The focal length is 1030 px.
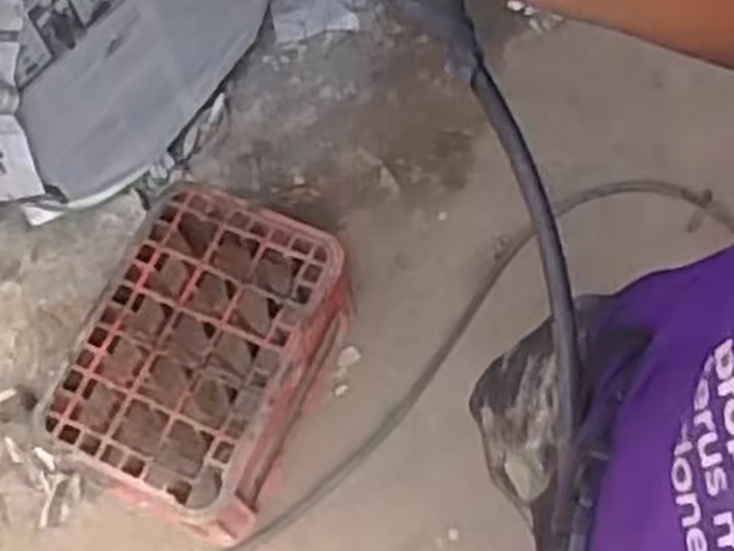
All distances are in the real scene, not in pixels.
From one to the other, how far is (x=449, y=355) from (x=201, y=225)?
40.5cm

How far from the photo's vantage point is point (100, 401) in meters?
1.31

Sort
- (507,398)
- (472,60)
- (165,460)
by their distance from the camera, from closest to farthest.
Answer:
(472,60) < (507,398) < (165,460)

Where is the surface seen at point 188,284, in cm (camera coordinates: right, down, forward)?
(-23.8, 1.1, 136.1)

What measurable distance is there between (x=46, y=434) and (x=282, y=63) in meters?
0.74

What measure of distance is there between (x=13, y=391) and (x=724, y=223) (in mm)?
1099

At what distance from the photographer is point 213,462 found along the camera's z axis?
1273mm

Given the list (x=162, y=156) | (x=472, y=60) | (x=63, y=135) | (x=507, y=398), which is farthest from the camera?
(x=162, y=156)

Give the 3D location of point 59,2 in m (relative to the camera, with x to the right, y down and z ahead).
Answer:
(-0.377, -0.334, 1.226)

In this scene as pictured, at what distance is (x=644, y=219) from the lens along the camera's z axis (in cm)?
160.9

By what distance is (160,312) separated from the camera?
1361mm

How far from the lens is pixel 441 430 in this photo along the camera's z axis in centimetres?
148.0

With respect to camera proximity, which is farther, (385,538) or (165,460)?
(385,538)

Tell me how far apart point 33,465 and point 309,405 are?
1.321 ft

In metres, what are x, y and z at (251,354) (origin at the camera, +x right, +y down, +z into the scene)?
(-0.150, 0.100, 1.329)

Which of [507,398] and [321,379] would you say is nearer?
[507,398]

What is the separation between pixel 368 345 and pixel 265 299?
25.9cm

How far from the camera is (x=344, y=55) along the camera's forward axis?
1.72 m

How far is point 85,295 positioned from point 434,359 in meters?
0.55

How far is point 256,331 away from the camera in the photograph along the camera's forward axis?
4.399ft

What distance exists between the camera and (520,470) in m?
0.78

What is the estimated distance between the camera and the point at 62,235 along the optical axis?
1.63 meters

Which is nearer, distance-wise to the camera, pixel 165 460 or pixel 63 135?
pixel 165 460
